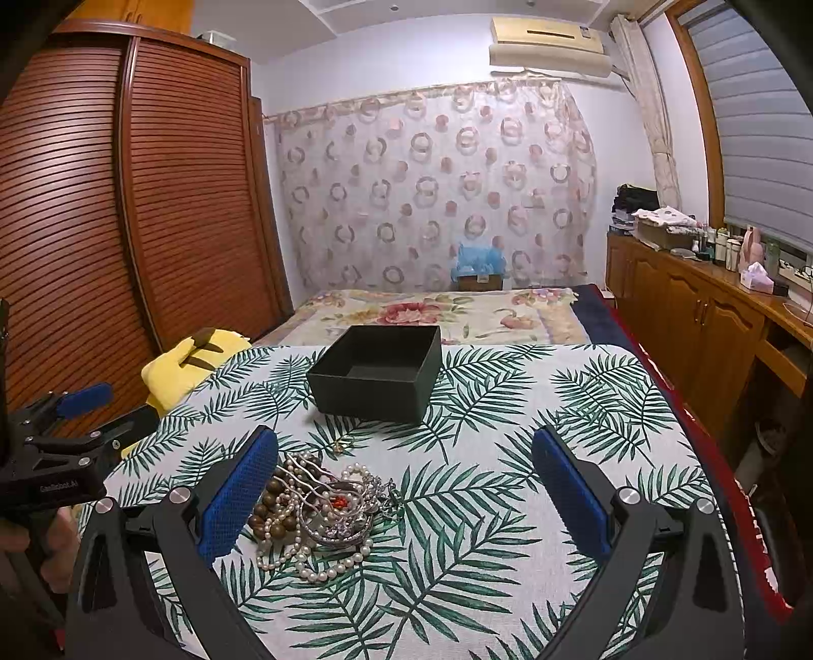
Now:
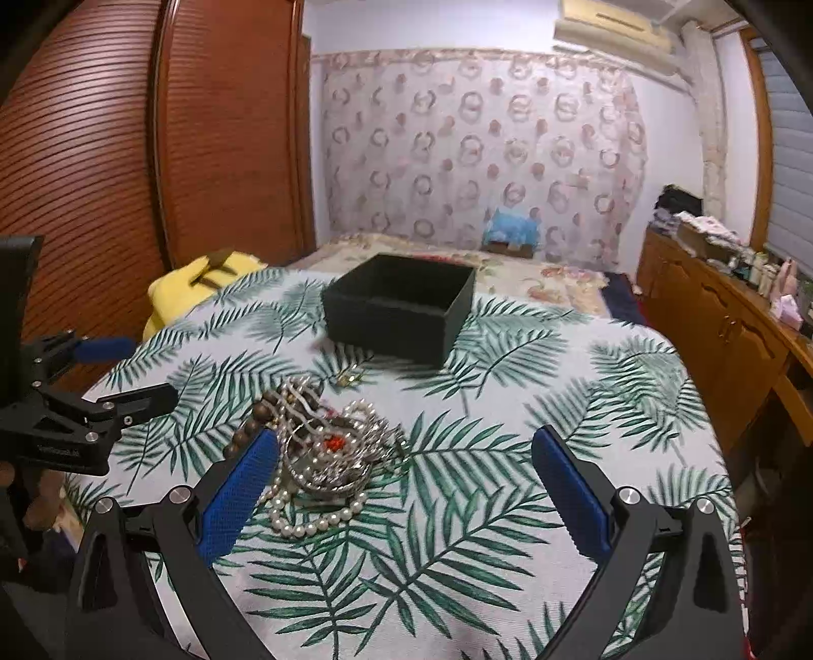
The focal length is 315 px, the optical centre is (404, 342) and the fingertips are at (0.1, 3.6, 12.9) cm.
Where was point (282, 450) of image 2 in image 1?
[297, 513]
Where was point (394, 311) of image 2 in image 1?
[370, 382]
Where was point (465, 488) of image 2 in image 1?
[452, 522]
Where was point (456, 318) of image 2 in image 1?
[427, 378]
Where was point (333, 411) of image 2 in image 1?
[334, 476]
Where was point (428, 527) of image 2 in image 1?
[426, 558]
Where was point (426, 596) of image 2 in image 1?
[433, 611]
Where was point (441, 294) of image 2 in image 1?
[411, 357]
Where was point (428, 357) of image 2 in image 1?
[407, 417]
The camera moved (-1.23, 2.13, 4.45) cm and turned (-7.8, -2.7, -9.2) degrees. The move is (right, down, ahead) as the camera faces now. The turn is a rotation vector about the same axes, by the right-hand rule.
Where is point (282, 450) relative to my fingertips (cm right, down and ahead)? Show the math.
Match in image 1: (297, 513)
Lens distortion: too large to triangulate
Depth by eye ≈ 19.2 cm
Right of the camera ≈ -8.3 cm
Down from the camera ≈ 7.3 cm
Offset = (right, down, depth) - fingertips = (-8.3, 7.3, 19.2) - (0.1, 3.6, 12.9) = (-8.4, 3.7, 6.3) cm
Between the fingers? no
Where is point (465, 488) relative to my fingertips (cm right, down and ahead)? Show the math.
Match in image 1: (452, 522)
Lens distortion: too large to triangulate
Depth by eye ≈ 18.5 cm
Right of the camera ≈ 3.9 cm
Down from the camera ≈ 9.5 cm
Offset = (right, down, depth) - fingertips = (3.9, 9.5, 18.5) - (0.1, 3.6, 12.9) = (3.8, 5.9, 5.6) cm
Between the fingers? no
